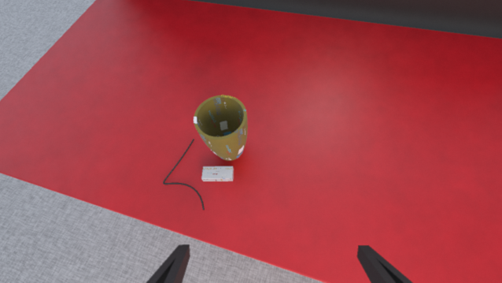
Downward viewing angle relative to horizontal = 61 deg
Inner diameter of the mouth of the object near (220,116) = 8 cm
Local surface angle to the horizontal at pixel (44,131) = 0 deg
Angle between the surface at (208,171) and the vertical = 90 deg
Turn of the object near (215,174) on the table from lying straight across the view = 1 deg
